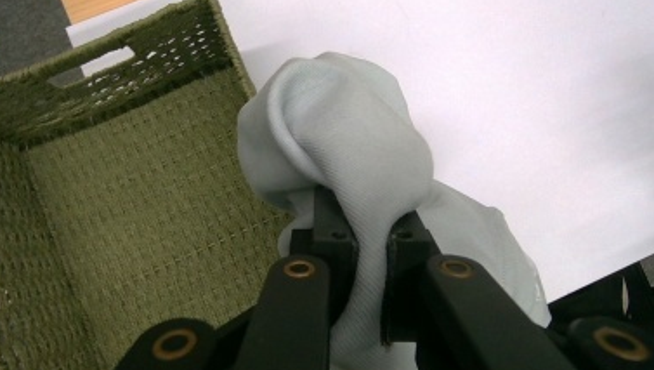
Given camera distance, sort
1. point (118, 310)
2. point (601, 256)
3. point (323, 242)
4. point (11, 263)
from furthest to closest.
1. point (601, 256)
2. point (118, 310)
3. point (11, 263)
4. point (323, 242)

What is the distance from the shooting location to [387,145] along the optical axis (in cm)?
10.3

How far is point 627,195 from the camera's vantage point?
1.435 ft

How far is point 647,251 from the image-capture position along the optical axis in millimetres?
433

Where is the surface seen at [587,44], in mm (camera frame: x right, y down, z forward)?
(307, -166, 451)

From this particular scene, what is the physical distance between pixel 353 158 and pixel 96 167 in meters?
0.395

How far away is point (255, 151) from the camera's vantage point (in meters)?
0.136

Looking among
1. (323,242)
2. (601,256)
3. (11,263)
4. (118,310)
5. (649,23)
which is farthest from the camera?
(649,23)

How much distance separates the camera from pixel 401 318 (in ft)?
0.280

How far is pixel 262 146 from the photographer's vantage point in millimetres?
130

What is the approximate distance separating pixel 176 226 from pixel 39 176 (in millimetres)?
158

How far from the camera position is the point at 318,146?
0.332 feet

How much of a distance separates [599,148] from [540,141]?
0.070 metres

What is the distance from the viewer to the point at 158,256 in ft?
1.290

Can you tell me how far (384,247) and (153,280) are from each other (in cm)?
37.1

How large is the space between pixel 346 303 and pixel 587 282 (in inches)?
17.80

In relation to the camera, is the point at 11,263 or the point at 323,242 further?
the point at 11,263

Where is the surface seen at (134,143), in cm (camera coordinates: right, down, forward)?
(-20.9, -4.5, 40.2)

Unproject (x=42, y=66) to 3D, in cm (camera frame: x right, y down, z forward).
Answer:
(-23.5, -9.7, 30.3)

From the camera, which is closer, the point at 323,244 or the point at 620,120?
the point at 323,244

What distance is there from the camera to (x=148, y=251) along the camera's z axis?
393mm

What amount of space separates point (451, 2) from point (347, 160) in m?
0.429
